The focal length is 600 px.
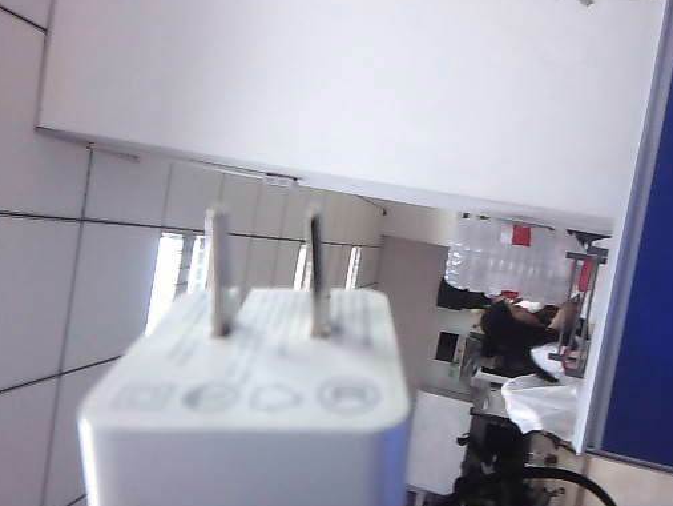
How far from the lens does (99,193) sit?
239.6 centimetres

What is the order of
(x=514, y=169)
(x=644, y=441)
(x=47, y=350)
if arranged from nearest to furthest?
(x=644, y=441), (x=514, y=169), (x=47, y=350)

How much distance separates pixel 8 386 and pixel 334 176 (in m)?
1.368

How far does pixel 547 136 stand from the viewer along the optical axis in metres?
1.682

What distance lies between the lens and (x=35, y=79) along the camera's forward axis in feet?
6.609

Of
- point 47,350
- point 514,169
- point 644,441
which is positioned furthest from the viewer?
point 47,350

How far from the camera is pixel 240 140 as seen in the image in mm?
1879

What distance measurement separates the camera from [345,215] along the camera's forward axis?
4.197m

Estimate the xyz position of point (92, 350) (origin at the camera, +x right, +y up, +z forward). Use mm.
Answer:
(-1007, -404, 2499)

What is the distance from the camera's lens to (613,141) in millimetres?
1649

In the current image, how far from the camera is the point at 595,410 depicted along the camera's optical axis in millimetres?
625

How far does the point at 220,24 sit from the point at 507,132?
936 mm

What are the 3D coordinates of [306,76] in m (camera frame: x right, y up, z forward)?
(-0.090, 0.528, 1.831)

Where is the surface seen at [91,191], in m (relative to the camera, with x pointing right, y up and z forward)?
(-0.943, 0.237, 2.345)

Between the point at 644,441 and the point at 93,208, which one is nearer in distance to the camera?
the point at 644,441

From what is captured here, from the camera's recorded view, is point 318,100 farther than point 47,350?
No

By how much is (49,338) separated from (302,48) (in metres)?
1.415

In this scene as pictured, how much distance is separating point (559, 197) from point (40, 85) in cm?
168.8

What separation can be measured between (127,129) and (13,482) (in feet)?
4.441

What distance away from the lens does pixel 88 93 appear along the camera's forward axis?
6.646 feet

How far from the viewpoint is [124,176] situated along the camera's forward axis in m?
2.523

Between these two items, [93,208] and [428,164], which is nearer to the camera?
[428,164]

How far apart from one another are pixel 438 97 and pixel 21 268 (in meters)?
1.499
